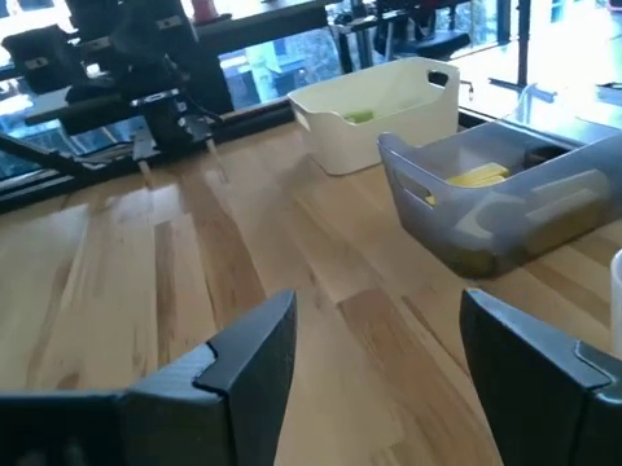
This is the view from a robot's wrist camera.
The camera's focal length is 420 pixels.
Could you estimate how far the surface at (515, 206) is from the camera, in millimeters? Roughly is fine.
263 millimeters
need distance the surface at (384, 34) to the surface at (345, 346)
[millimeters] Roughly is fine.
3163 millimeters
What's the camera's distance to the surface at (345, 346), in millimeters? Roughly is fine.
281 millimeters
I want to know how far the surface at (207, 227) is from the camera. [millimeters] Roughly is fine.
470 millimeters
